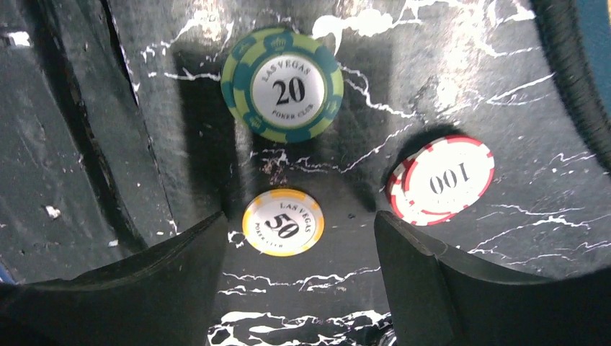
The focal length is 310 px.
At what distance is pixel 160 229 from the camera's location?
165 mm

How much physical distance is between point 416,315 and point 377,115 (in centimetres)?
7.7

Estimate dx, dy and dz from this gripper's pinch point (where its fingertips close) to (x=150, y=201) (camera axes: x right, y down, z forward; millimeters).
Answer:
(-76, -6, 6)

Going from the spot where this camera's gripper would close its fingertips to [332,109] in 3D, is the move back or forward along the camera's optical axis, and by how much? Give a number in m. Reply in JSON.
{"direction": "back", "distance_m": 0.031}

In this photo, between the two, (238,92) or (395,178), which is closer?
(238,92)

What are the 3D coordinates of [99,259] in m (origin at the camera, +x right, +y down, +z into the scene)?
(-0.111, 0.044, 0.165)

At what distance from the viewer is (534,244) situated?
0.176 m

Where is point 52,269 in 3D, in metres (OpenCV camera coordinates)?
(-0.137, 0.050, 0.166)

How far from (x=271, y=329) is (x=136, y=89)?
0.162 metres

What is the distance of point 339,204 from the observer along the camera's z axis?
153mm

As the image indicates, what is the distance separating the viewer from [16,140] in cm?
13.0

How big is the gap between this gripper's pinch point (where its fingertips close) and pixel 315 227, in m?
0.013

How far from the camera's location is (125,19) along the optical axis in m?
0.107

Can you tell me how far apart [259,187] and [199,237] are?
42mm

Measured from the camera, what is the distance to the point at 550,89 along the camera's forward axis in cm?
12.9

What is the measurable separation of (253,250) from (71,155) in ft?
0.308

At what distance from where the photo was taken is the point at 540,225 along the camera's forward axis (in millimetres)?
169

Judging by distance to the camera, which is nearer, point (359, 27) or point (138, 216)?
point (359, 27)

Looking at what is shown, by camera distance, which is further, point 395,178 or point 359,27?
point 395,178

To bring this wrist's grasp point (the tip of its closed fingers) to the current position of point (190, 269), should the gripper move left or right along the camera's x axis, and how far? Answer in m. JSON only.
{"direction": "left", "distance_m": 0.035}

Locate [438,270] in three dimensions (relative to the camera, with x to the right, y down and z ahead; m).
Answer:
(0.034, 0.024, 0.079)

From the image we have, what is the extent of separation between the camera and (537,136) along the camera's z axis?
0.140 metres

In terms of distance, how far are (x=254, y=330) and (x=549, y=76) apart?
20.7 cm

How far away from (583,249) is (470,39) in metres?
0.152

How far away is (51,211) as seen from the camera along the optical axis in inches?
5.84
